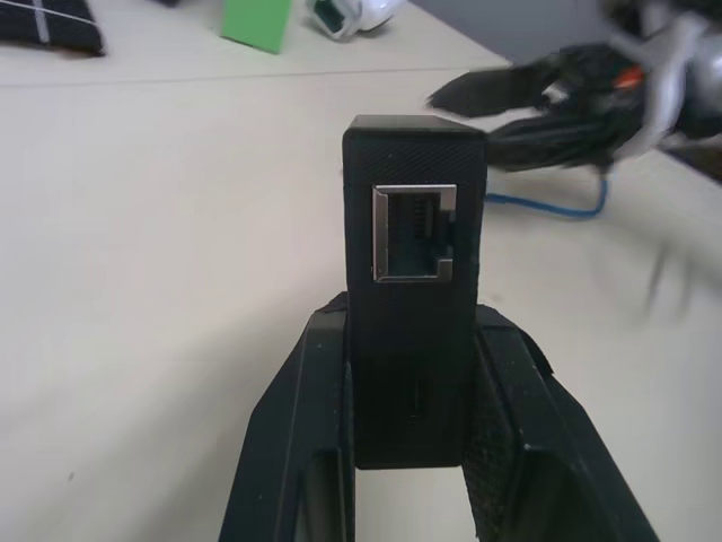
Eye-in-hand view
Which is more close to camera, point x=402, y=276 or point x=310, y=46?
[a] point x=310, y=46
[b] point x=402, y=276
b
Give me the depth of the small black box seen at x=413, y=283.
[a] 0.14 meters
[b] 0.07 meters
b
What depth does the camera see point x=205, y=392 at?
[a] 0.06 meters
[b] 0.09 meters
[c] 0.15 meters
c
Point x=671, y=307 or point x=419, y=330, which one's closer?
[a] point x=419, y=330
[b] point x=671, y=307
a
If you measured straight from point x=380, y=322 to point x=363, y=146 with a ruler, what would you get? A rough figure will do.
0.03 meters
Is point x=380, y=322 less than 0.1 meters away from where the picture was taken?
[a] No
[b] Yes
b
